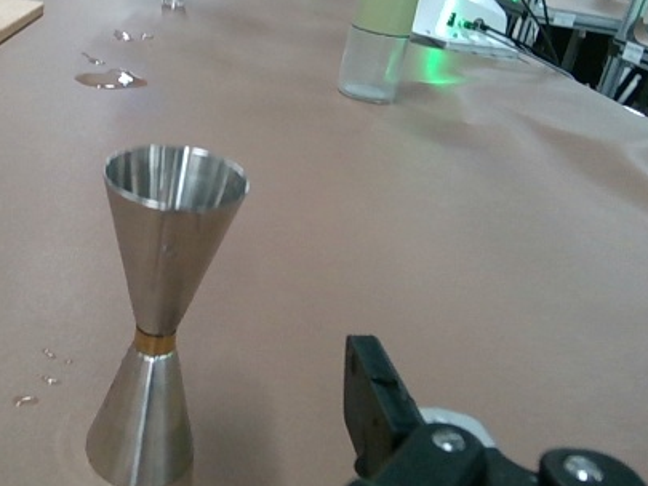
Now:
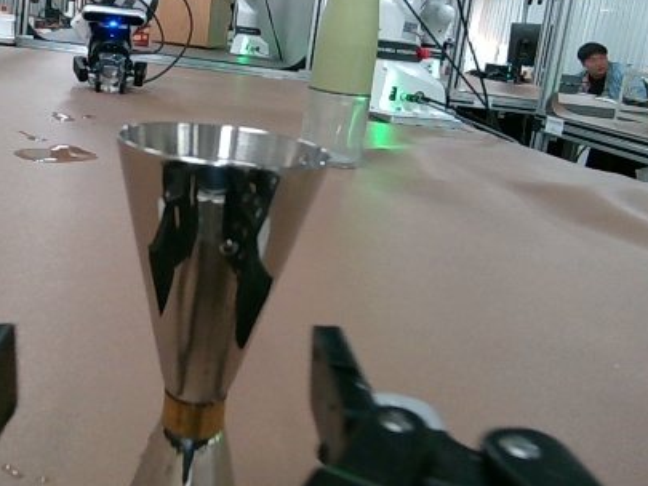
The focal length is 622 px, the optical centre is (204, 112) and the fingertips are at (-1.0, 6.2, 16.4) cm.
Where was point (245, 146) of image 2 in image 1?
[193, 181]
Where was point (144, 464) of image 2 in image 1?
[122, 367]
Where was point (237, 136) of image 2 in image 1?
[189, 171]
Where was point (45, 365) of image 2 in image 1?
[79, 279]
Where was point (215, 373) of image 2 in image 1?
[168, 318]
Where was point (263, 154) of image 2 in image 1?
[204, 189]
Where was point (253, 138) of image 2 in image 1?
[200, 171]
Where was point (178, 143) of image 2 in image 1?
[149, 175]
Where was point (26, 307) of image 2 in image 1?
[69, 231]
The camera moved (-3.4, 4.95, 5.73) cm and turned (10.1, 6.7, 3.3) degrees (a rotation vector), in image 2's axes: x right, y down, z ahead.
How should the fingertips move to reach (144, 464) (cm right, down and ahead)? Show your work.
Match in image 1: (122, 367)
Lens distortion: small
Without the rotation = (122, 367) rotated by (-10.1, -6.7, -3.3) degrees = (55, 522)
Shift in x = 55 - 144 = -89 px
Pixels from centre = 55 - 204 = -149 px
Depth = (focal length * move right - pixels from centre * move ahead) / shift = (622 * (-3.4) - (-149) * 5.73) / (-89) = (-2114.8 - (-853.77)) / (-89) = -1261.03 / (-89) = 14.2 cm
Right of the camera = (x - centre x) * depth / focal length = (144 - 204) * 14.2 / 622 = -1.4 cm
Down from the camera = (y - centre y) * depth / focal length = (464 - 112) * 14.2 / 622 = 8.0 cm
From the fingertips = (right, down, depth) - fingertips = (-1.4, 8.0, 14.2) - (-1.0, 6.2, 16.4) = (-0.4, 1.8, -2.2) cm
Is that point where the fingertips would close? maybe
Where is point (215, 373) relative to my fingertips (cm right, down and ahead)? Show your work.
Match in image 1: (168, 318)
Lens distortion: small
Without the rotation = (168, 318) rotated by (-10.1, -6.7, -3.3) degrees = (105, 457)
Shift in x = 105 - 215 = -110 px
Pixels from centre = 105 - 204 = -99 px
Depth = (focal length * move right - pixels from centre * move ahead) / shift = (622 * (-3.4) - (-99) * 5.73) / (-110) = (-2114.8 - (-567.27)) / (-110) = -1547.53 / (-110) = 14.1 cm
Right of the camera = (x - centre x) * depth / focal length = (215 - 204) * 14.1 / 622 = 0.2 cm
Down from the camera = (y - centre y) * depth / focal length = (373 - 112) * 14.1 / 622 = 5.9 cm
From the fingertips = (right, down, depth) - fingertips = (0.2, 5.9, 14.1) - (-1.0, 6.2, 16.4) = (1.2, -0.3, -2.3) cm
Is that point where the fingertips would close? yes
